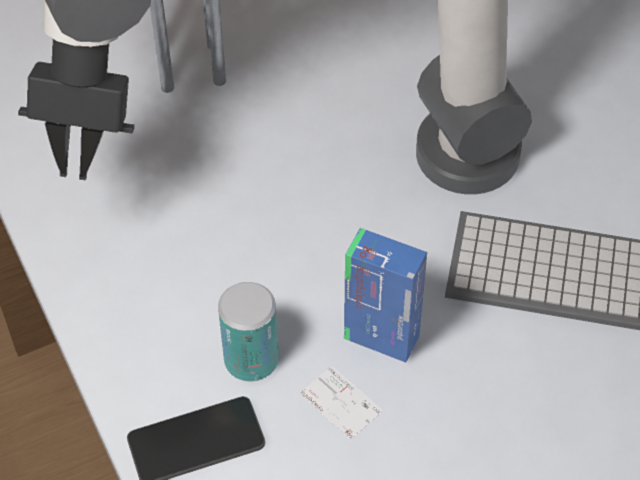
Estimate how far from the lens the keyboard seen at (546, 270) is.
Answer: 1.77 m
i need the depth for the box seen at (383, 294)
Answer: 1.62 m
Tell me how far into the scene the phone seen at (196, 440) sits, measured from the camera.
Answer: 1.65 m
